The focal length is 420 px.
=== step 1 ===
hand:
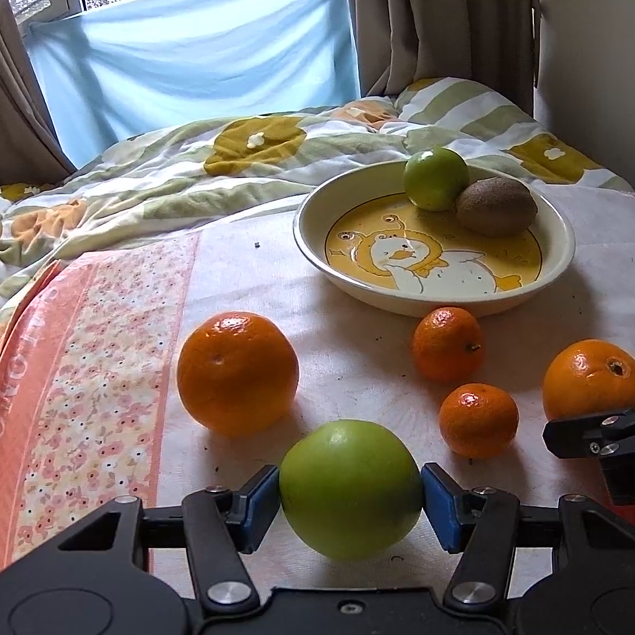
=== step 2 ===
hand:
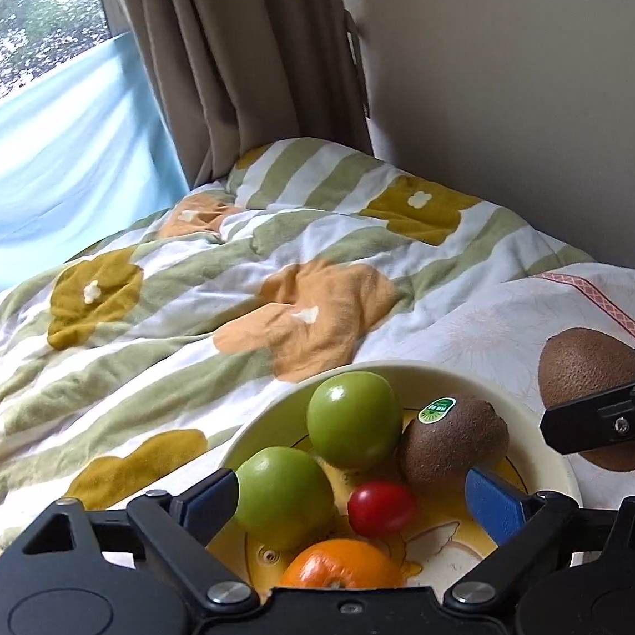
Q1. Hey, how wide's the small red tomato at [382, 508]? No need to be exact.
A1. 0.04 meters

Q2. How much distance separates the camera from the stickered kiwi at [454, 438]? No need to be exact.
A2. 0.21 meters

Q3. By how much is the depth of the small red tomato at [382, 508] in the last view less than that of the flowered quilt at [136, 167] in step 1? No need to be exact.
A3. 0.74 meters

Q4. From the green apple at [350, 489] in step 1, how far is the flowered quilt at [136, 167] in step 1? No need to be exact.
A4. 1.20 meters

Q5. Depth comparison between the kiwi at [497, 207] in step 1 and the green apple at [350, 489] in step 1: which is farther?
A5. the kiwi

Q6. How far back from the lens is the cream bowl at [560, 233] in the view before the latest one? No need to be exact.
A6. 0.26 meters

